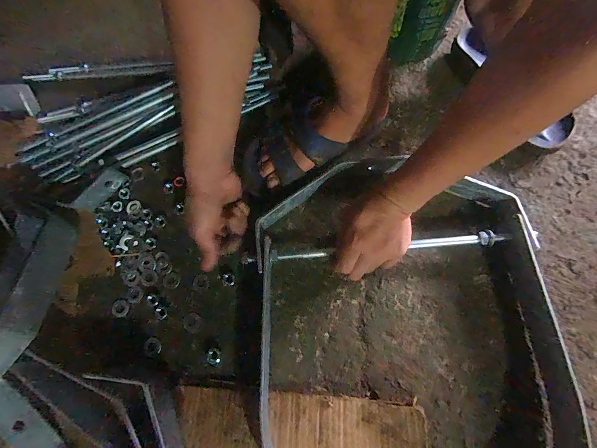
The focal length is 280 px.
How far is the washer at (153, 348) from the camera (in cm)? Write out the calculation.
Edge pixels: (152, 336), (152, 357)
Physical size ~ 2.9 cm
Apparent size = 357 - 336 = 21 px
Depth = focal length * physical size / apparent size = 280 * 2.9 / 21 = 38.7 cm
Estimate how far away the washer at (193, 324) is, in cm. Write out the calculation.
Edge pixels: (192, 312), (192, 333)
Physical size ~ 3.1 cm
Apparent size = 333 - 312 = 21 px
Depth = focal length * physical size / apparent size = 280 * 3.1 / 21 = 41.3 cm
